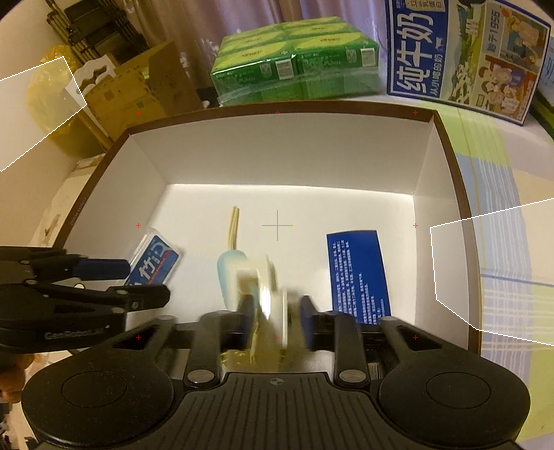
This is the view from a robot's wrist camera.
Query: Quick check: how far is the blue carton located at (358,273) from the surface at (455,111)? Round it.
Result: approx. 37 cm
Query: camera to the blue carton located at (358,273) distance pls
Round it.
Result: approx. 17 cm
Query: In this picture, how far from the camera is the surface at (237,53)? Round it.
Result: approx. 35 cm
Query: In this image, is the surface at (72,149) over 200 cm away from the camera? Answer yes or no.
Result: no
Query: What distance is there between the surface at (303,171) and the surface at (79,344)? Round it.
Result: approx. 26 cm
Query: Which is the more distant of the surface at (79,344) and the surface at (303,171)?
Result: the surface at (303,171)
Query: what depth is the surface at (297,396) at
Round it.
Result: approx. 5 cm
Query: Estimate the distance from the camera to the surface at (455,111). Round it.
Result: approx. 32 cm
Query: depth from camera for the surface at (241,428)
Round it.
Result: approx. 4 cm
